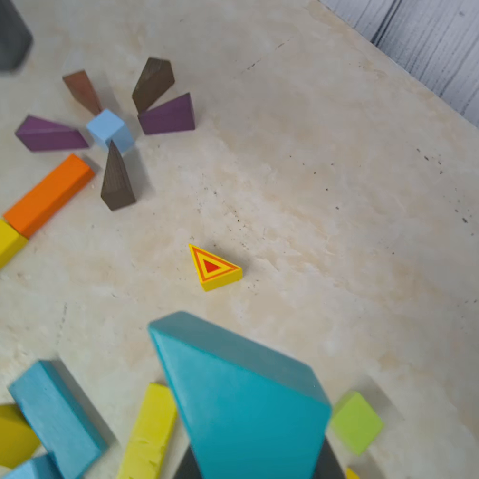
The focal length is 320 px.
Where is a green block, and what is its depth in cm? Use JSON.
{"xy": [357, 425], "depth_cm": 23.7}
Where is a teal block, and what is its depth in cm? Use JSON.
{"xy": [255, 379], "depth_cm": 6.4}
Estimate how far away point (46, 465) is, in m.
0.233
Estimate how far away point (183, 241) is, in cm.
32.1
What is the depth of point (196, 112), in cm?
38.3
